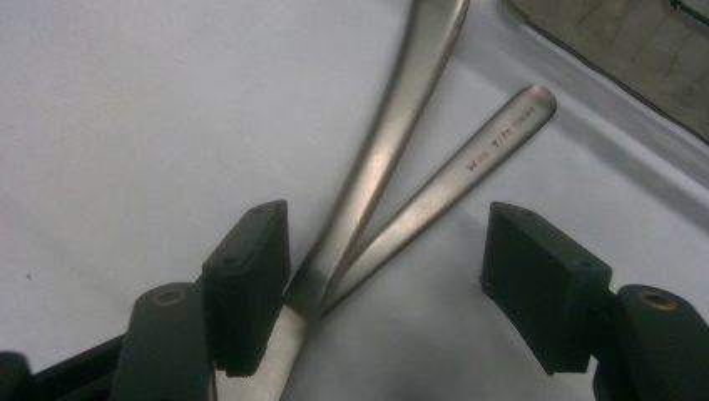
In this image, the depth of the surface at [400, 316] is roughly 109 millimeters.
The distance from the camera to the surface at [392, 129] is 113 millimeters.
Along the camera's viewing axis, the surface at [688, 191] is 114 millimeters out.
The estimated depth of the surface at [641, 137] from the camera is 116 millimeters.
